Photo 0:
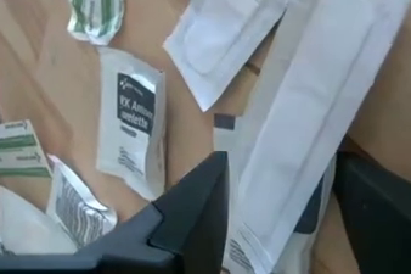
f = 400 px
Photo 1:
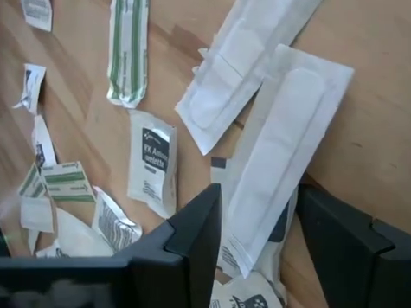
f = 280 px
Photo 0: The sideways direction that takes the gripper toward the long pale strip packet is right.
